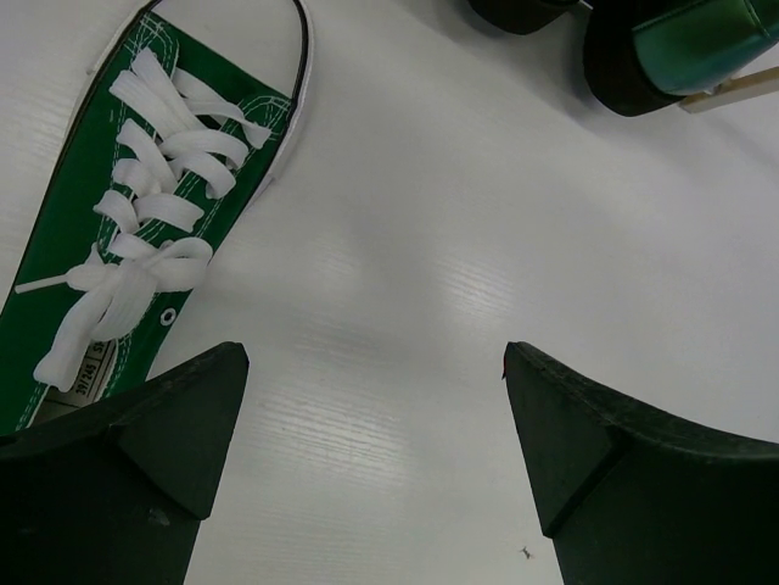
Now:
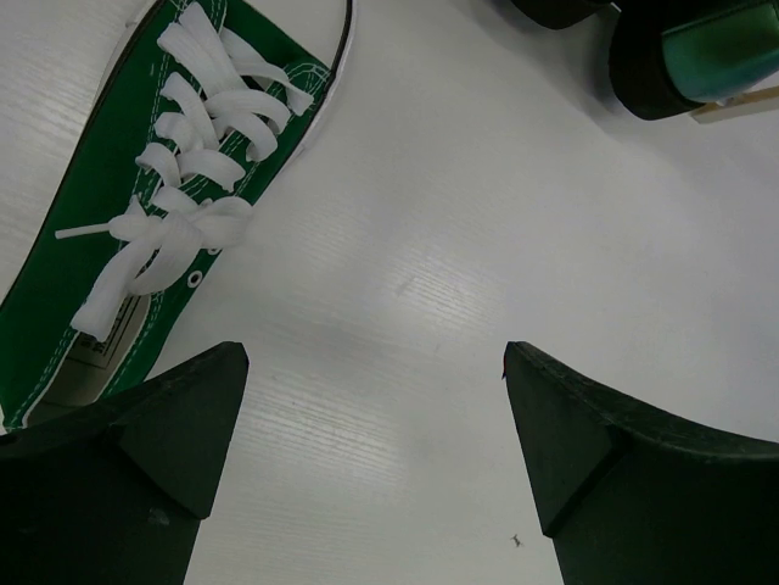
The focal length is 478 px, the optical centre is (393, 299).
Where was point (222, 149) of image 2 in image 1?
[177, 191]
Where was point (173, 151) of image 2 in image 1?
[129, 197]
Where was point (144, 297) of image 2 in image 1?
[112, 341]
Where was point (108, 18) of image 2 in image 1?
[71, 67]
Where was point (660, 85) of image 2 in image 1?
[635, 82]
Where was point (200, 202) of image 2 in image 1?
[159, 246]
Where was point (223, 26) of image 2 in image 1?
[176, 67]
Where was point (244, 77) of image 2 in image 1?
[199, 116]
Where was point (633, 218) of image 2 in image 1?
[625, 216]
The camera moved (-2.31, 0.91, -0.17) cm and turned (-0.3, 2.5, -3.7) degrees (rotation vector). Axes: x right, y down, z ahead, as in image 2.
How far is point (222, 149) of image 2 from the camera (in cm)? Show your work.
Same point in image 1: (177, 191)
Lens distortion: small
Without the rotation = (177, 191) rotated by (0.3, -2.5, 3.7) degrees = (159, 171)
Shift in x = 159 - 222 = -63 px
Pixels from centre = 159 - 393 = -234 px
Depth = (focal length * move right - pixels from centre * move ahead) / shift = (478 * (-2.31) - (-234) * (-0.17)) / (-63) = (-1104.18 - 39.78) / (-63) = -1143.96 / (-63) = 18.2 cm
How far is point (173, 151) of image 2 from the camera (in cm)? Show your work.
Same point in image 1: (129, 197)
Lens distortion: small
Without the rotation = (129, 197) rotated by (0.3, -2.5, 3.7) degrees = (108, 174)
Shift in x = 108 - 173 = -65 px
Pixels from centre = 108 - 393 = -285 px
Depth = (focal length * move right - pixels from centre * move ahead) / shift = (478 * (-2.31) - (-285) * (-0.17)) / (-65) = (-1104.18 - 48.45) / (-65) = -1152.63 / (-65) = 17.7 cm
